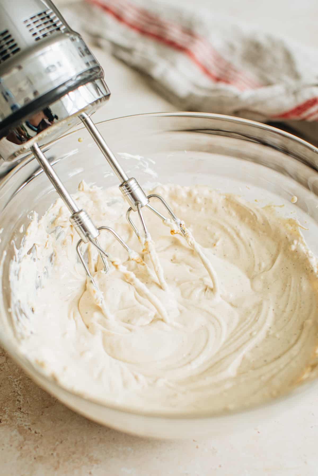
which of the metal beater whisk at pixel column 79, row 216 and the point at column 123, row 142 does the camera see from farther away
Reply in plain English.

Of the two, the metal beater whisk at pixel column 79, row 216 and the point at column 123, row 142, the farther is the point at column 123, row 142.

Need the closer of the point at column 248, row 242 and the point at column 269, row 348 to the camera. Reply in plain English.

Depth-wise, of the point at column 248, row 242 and the point at column 269, row 348, the nearer is the point at column 269, row 348.

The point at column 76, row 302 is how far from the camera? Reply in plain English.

Measured from the camera, the point at column 76, row 302 is 58.9cm away.

